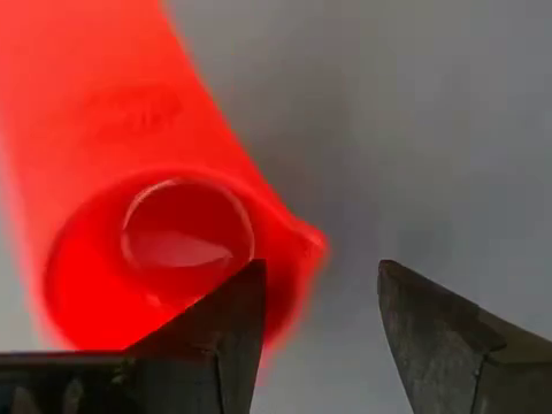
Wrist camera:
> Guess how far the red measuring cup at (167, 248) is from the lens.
Approximately 11.8 centimeters.
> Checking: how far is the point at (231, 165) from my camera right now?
10.9 centimeters or so.
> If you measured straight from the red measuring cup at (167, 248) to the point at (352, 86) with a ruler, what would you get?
Best guess: 7.4 centimeters.
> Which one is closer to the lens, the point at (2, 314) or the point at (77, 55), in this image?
That's the point at (77, 55).
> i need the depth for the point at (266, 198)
Roughly 11.0 centimeters.
